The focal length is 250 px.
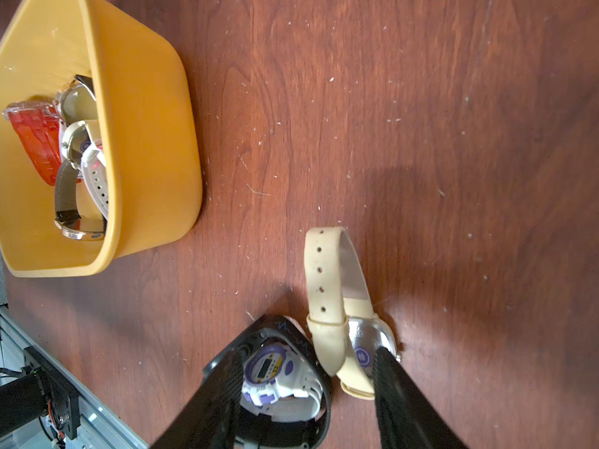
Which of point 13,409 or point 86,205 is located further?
point 13,409

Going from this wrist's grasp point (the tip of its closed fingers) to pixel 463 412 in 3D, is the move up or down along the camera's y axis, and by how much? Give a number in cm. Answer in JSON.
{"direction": "down", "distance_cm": 2.8}

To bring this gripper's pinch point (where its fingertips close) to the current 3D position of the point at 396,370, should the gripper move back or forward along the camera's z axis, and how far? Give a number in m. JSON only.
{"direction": "back", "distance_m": 0.017}

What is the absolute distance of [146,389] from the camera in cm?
26.5

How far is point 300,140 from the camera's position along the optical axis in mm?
139

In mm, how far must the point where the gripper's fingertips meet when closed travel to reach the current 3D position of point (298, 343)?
42

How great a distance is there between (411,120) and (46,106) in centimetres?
31.9

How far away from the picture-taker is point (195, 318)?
20.8 cm

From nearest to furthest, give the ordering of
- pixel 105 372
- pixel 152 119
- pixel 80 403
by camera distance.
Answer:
pixel 152 119 < pixel 105 372 < pixel 80 403

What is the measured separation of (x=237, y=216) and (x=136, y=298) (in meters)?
0.16

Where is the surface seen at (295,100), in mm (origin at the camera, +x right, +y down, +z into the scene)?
(-2, -64, 138)

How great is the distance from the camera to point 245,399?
0.495 ft

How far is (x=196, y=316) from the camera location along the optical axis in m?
0.21

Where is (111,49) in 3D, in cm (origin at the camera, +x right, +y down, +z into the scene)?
(-9.3, -8.2, 12.9)

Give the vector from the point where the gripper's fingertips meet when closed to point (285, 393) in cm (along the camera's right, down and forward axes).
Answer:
(-1.2, 3.3, 3.8)

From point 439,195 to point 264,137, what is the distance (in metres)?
0.10

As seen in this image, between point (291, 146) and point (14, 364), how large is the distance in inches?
29.74

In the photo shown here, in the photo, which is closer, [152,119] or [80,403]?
[152,119]

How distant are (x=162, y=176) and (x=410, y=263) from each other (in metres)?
0.14

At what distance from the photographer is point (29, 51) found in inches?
7.95

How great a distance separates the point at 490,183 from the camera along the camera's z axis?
0.314ft

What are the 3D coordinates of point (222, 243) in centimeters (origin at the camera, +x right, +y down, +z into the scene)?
(-5.4, 1.2, 18.1)

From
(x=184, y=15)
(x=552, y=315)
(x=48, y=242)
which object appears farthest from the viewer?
(x=48, y=242)

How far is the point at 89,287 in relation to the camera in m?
0.31

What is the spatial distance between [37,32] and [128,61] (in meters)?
0.12

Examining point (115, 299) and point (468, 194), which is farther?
point (115, 299)

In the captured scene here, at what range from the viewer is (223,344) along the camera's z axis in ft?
0.63
